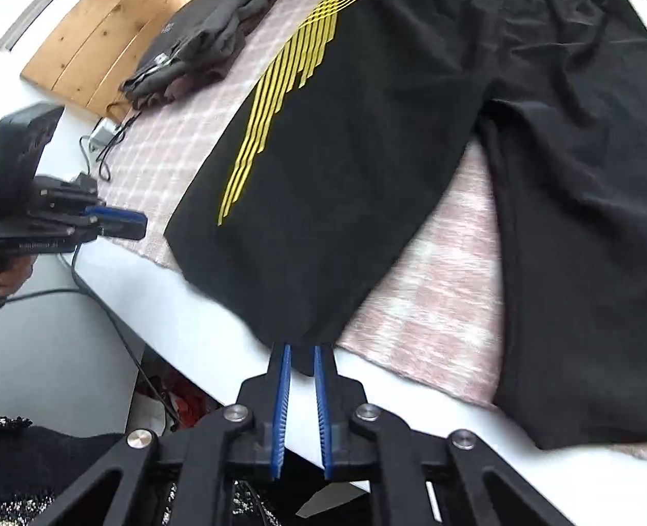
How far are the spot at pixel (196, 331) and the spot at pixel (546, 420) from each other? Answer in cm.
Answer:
25.6 centimetres
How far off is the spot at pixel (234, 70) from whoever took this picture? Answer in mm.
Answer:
369 millimetres
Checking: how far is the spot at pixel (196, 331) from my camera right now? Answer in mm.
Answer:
245 millimetres
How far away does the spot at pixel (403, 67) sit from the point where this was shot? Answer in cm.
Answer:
23.2 centimetres
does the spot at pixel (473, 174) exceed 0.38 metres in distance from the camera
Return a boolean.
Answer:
false
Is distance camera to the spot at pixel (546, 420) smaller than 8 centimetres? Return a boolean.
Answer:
false
